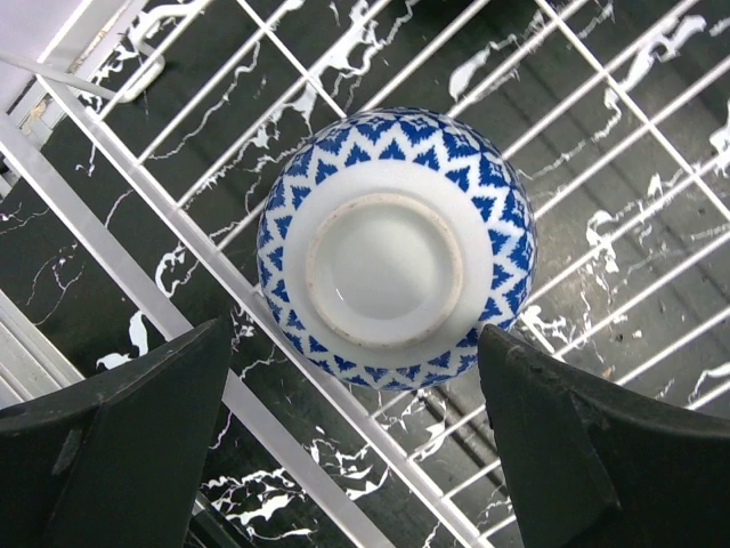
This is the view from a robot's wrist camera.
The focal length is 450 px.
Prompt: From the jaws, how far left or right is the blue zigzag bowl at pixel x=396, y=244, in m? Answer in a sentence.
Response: My estimate is 0.013 meters right.

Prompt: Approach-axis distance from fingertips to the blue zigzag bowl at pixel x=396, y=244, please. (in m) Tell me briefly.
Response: 0.009 meters from the fingertips.

